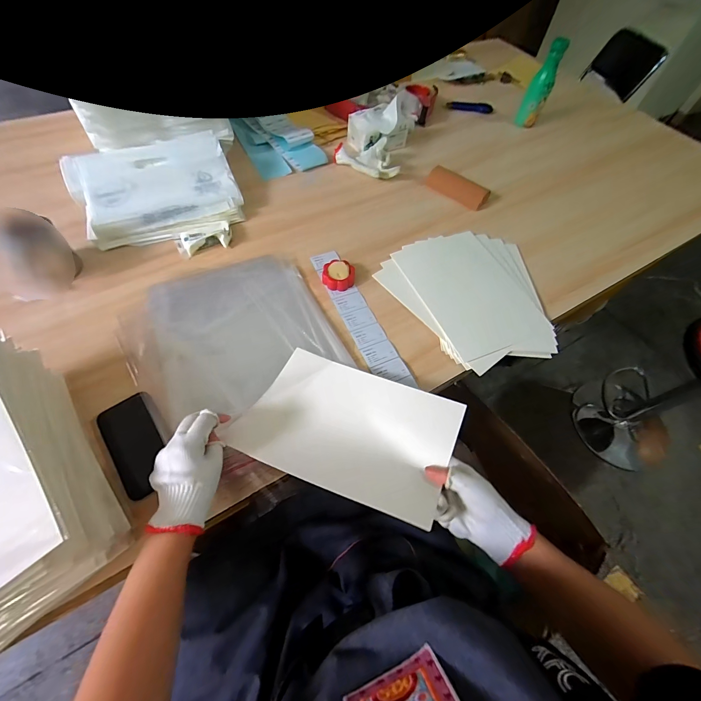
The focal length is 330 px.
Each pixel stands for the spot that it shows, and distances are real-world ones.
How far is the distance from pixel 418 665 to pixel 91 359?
0.596 metres

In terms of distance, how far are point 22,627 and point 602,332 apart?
1.957 metres

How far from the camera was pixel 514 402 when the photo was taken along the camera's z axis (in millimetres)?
1511

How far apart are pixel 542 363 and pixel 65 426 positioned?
65.24 inches

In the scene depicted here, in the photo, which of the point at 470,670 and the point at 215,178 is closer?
the point at 470,670

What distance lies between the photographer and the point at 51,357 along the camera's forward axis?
1.692ft

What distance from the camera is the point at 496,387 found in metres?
1.526

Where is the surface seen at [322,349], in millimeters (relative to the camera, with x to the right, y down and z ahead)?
(-50, -2, 575)

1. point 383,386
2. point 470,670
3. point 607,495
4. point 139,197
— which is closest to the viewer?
point 470,670

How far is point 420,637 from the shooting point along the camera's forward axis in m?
0.284

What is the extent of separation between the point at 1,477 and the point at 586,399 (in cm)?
197.4

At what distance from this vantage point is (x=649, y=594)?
3.924ft

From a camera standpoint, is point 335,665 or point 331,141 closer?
point 335,665

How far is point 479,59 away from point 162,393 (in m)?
1.549

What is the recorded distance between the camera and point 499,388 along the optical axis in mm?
1522

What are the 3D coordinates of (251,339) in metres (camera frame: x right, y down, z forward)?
(-0.176, -0.020, 0.586)

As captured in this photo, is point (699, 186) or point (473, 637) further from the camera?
point (699, 186)

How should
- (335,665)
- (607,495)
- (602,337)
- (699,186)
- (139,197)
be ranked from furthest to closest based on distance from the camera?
(602,337) > (607,495) > (699,186) > (139,197) > (335,665)

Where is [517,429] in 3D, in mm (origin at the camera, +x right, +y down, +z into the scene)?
(758, 361, 1492)

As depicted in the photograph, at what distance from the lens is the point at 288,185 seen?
81.8 centimetres

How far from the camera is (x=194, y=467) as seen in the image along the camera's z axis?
15.03 inches

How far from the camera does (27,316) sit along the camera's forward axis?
54.8 centimetres

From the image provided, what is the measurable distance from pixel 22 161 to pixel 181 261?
0.456m
